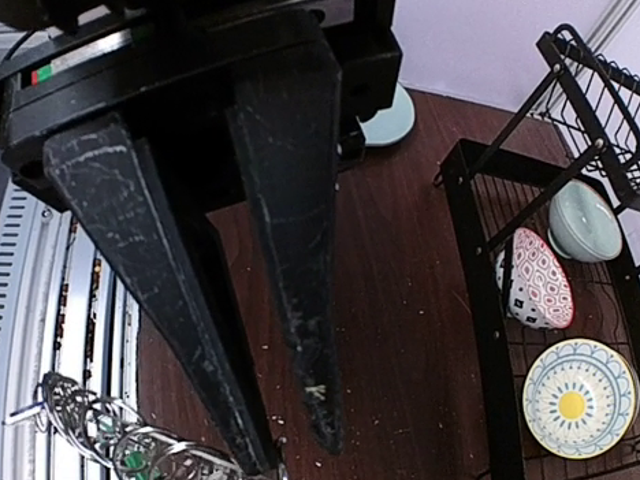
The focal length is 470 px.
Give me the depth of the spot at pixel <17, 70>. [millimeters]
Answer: I'd say 83 millimeters.
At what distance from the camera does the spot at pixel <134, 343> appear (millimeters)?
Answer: It's 379 millimeters away.
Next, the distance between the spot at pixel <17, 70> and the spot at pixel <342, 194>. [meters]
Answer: approx 0.46 meters
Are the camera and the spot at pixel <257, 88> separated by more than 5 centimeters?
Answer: Yes
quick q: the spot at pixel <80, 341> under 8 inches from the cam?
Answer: No
